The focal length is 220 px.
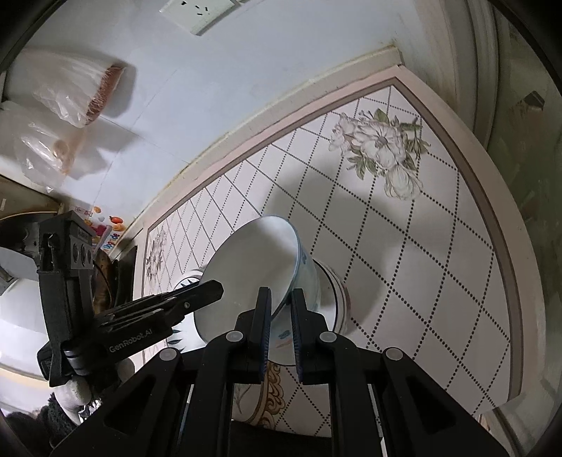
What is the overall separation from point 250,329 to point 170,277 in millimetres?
479

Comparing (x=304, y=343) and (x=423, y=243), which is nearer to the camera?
(x=304, y=343)

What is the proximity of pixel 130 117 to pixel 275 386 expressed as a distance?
1.825 ft

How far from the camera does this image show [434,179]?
8.03 inches

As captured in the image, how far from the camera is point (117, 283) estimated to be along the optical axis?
2.089 ft

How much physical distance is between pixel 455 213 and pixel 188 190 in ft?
1.904

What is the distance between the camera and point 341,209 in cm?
27.1

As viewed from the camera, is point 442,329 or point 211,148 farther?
point 211,148

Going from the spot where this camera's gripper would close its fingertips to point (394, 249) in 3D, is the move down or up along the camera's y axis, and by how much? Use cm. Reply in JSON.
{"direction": "up", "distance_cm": 2.5}

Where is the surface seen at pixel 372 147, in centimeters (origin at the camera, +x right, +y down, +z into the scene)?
(13.2, -12.9, 26.6)

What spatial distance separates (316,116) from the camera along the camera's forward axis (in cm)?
34.7

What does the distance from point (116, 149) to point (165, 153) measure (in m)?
0.138

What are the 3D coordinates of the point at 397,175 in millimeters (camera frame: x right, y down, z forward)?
(149, -80, 235)

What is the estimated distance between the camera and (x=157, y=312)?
117 mm

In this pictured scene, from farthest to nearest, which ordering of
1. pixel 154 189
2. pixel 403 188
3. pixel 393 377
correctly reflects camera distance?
pixel 154 189
pixel 403 188
pixel 393 377

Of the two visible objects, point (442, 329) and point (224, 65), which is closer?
point (442, 329)

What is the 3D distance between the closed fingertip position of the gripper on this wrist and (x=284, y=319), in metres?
0.013

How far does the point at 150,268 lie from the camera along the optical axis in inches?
22.71

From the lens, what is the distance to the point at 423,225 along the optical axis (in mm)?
203

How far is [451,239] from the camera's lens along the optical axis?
0.179 metres

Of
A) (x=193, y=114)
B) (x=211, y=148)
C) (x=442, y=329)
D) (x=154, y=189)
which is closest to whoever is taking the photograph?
(x=442, y=329)

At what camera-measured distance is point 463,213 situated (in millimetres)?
175

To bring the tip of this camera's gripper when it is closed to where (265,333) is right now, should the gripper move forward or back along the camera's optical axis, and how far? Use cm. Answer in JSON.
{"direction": "back", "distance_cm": 4.6}

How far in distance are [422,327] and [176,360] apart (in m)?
0.221

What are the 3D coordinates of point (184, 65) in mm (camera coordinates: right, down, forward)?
(-164, -302, 260)

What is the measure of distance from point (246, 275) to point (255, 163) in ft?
0.911

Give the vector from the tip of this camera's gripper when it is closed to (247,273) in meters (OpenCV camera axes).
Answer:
(-0.028, -0.006, 0.060)
